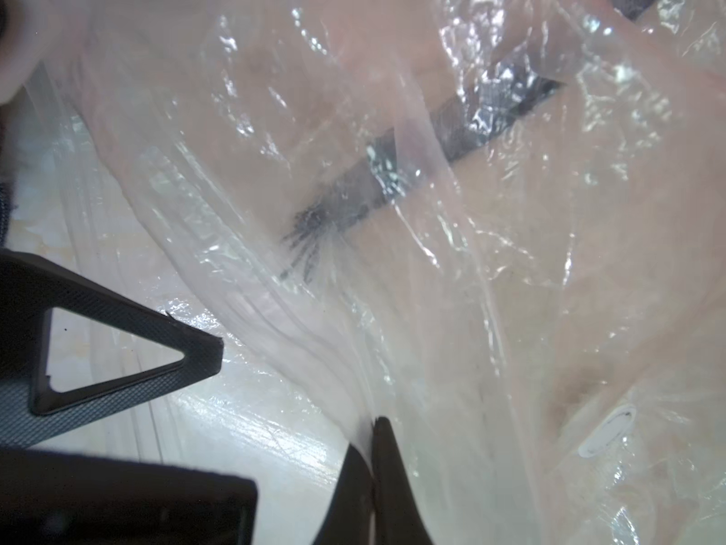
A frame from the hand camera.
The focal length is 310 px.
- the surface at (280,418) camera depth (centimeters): 24.1
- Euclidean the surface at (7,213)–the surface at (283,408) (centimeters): 23.4
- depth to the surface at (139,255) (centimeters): 22.1
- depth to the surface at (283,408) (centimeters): 24.1
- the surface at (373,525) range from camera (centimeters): 6.9
